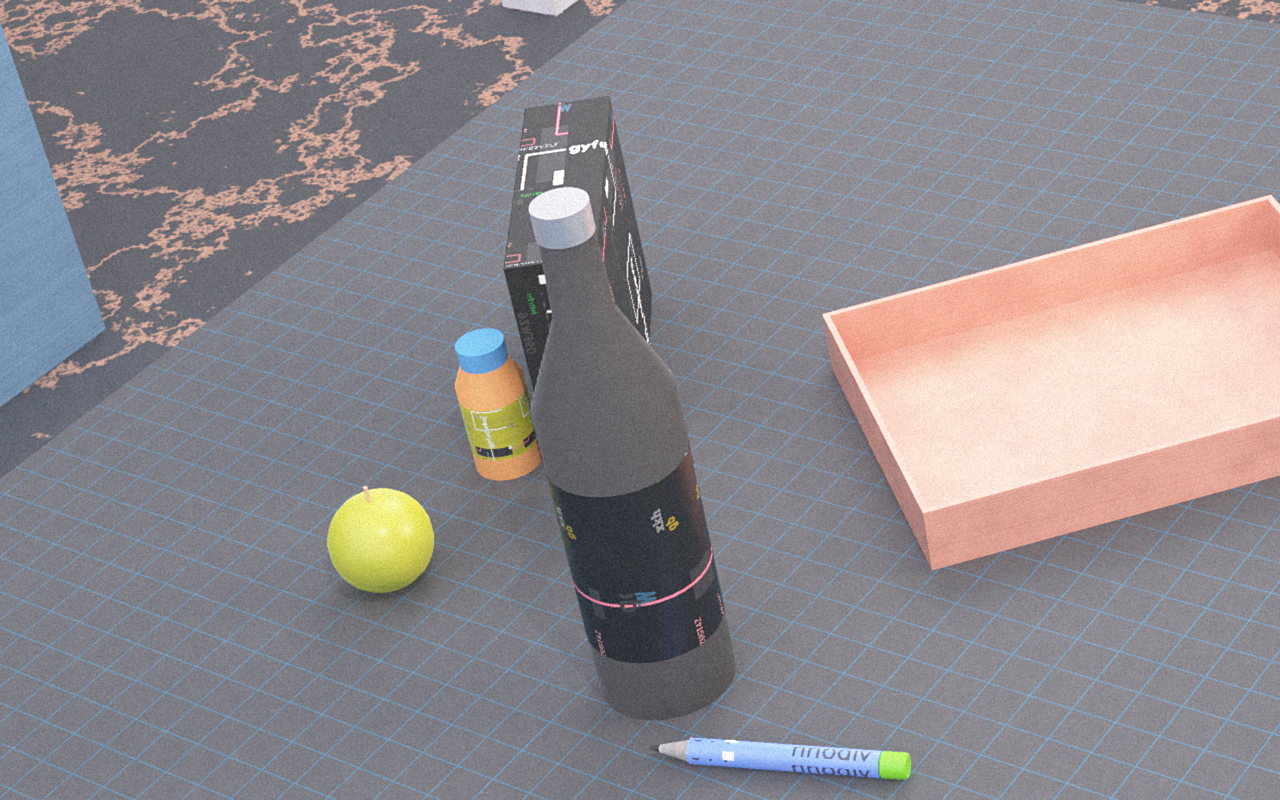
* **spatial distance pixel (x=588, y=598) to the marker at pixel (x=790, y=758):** 0.14 meters
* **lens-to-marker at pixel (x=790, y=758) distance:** 1.43 meters
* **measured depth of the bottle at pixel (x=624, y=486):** 1.41 meters
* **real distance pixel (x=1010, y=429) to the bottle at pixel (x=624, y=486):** 0.33 meters
